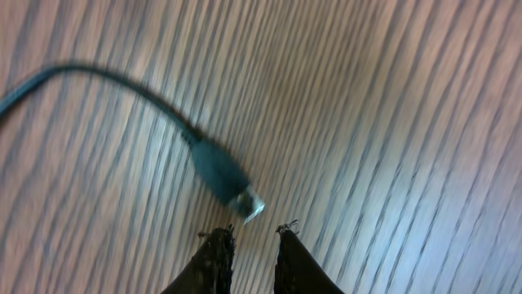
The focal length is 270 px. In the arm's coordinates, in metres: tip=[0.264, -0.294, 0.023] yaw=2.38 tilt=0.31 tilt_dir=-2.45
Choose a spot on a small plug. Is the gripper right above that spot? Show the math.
Small plug: pixel (220, 171)
Going straight down, the gripper lands at: (255, 212)
Offset right in the picture ~ -0.016 m
Offset up in the picture ~ 0.021 m
Picture right, in the arm's axes = (cos(yaw), sin(yaw)) = (cos(2.38), sin(2.38)) = (-0.724, 0.690)
Picture up, in the arm's axes = (-sin(yaw), cos(yaw)) = (-0.690, -0.724)
Move = offset right * picture right + offset up * picture up = -0.016 * (-0.724, 0.690) + 0.021 * (-0.690, -0.724) = (-0.003, -0.026) m
Target = tip + move = (0.264, -0.294) + (-0.003, -0.026) = (0.261, -0.320) m
Distance to move = sqrt((-0.003)**2 + (-0.026)**2) = 0.026 m
Lined up (within 0.02 m)? 0.026 >= 0.02, so no
